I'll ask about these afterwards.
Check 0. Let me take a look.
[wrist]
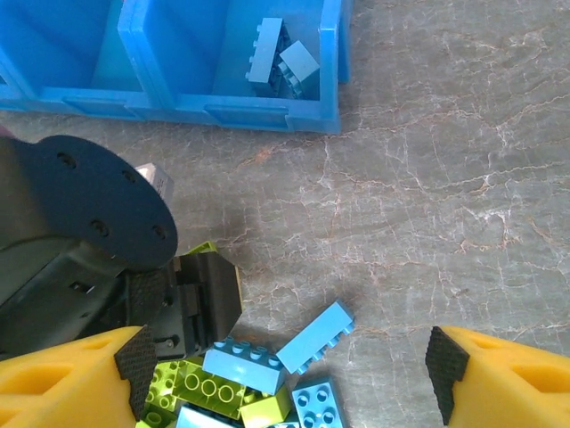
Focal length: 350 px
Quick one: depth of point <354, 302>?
approximately 11.6 in
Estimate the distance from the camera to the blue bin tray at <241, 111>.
approximately 11.3 in
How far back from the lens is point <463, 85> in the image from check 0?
approximately 11.9 in
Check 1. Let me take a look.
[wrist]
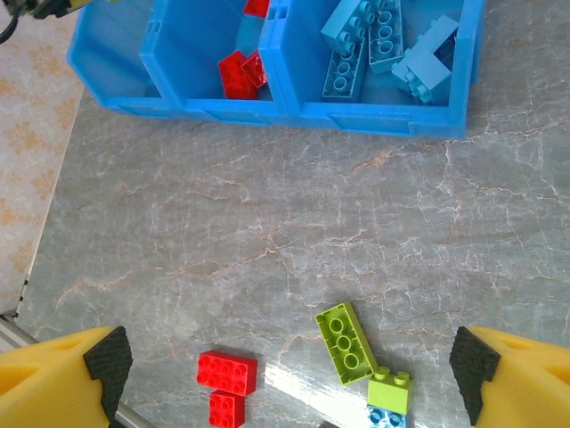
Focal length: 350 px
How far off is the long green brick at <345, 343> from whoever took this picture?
approximately 12.3 in
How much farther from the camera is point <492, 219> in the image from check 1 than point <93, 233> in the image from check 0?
7.4 in
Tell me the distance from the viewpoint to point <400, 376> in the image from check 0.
approximately 10.9 in
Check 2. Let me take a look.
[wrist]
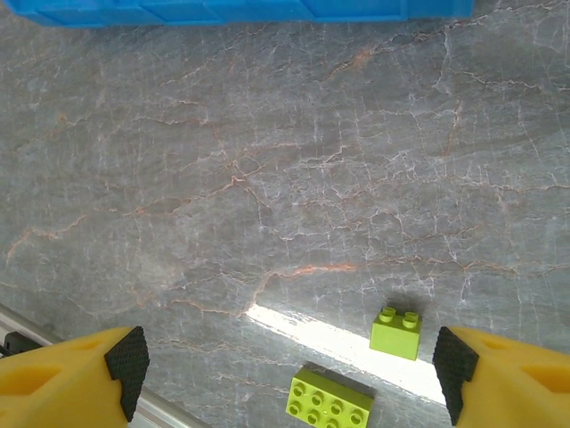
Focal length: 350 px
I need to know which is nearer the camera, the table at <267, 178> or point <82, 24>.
the table at <267, 178>
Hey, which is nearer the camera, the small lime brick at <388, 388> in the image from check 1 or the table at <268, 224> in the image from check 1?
the small lime brick
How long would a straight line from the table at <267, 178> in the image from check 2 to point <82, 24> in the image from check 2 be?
approximately 10.8 in
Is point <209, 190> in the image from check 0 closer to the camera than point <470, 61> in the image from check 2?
no
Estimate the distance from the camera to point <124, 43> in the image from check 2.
approximately 15.2 in
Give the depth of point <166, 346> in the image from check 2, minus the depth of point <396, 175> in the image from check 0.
2.3 in
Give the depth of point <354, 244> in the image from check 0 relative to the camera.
approximately 11.9 in
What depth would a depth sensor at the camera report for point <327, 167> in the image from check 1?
approximately 14.4 in
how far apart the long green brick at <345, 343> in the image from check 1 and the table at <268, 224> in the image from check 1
approximately 5.8 in
